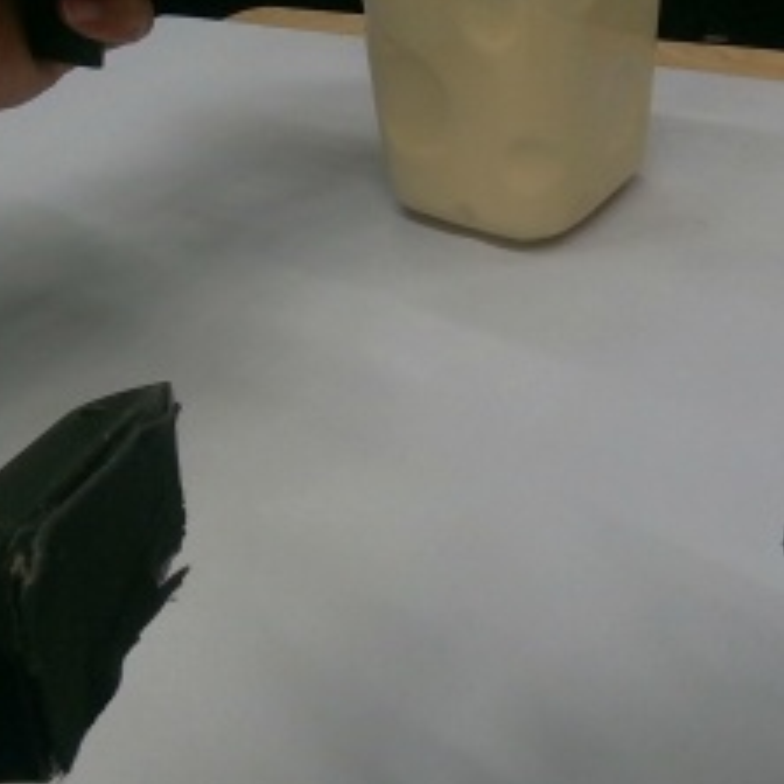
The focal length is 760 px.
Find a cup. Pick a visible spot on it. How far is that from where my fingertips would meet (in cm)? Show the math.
Where the fingertips would meet: at (467, 446), depth ≈ 11.2 cm
Cup: at (509, 89), depth ≈ 23.5 cm
Forward = object depth - fingertip depth = 23.5 - 11.2 = 12.3 cm
Right of the fingertips ≈ 2.3 cm
Down from the fingertips ≈ -10.2 cm
Total distance = sqrt(forward^2 + right^2 + down^2) = sqrt(12.3^2 + 2.3^2 + (-10.2)^2) = 16.1 cm
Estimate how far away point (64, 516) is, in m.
0.067
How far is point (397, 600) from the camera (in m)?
0.176
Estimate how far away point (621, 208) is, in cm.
29.2
